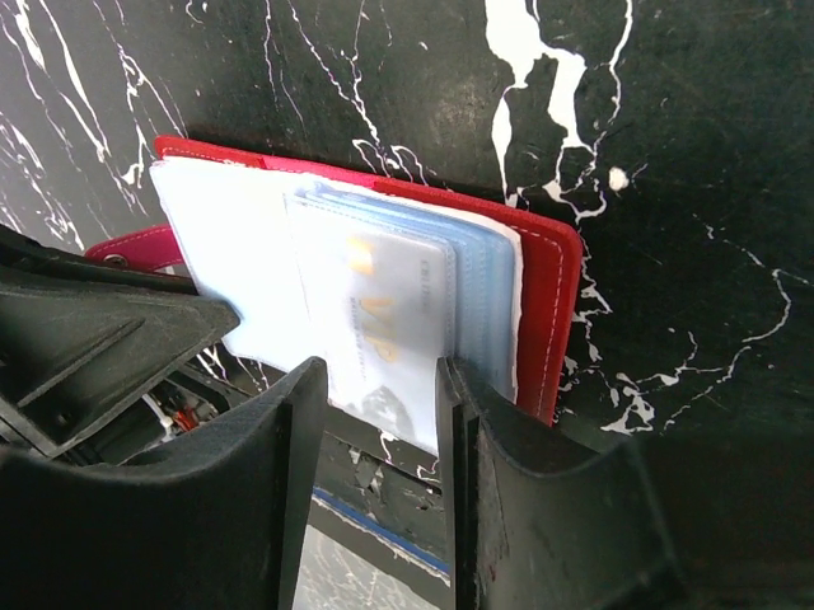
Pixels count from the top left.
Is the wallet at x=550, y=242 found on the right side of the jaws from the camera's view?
yes
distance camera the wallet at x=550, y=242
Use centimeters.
11.1
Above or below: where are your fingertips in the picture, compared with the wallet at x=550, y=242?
below
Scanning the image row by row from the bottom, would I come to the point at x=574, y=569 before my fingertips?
yes
